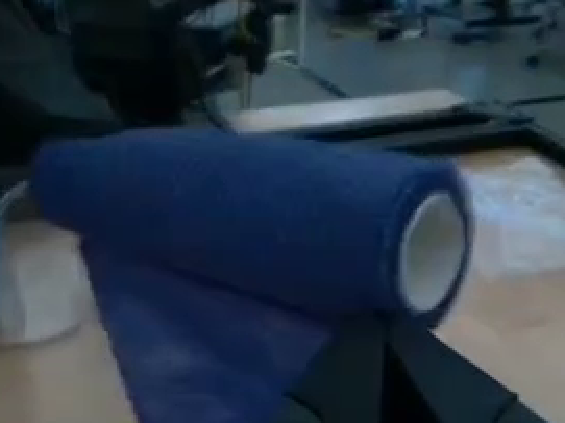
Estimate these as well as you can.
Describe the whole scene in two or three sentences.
A roll of blue material, partly unwound, is seen close up above a light tan surface, with dark gripper parts at the bottom edge. Behind it are a dark frame, clear or whitish plastic-looking items and dark equipment. The background is a dim, blurry room with a grey floor.

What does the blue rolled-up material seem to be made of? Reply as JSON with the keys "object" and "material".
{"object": "blue roll", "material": "fabric"}

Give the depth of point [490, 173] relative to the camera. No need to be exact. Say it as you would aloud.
sixty centimetres

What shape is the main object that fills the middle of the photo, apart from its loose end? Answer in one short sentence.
It is a cylinder.

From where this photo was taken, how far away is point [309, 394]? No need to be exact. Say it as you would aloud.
seven centimetres

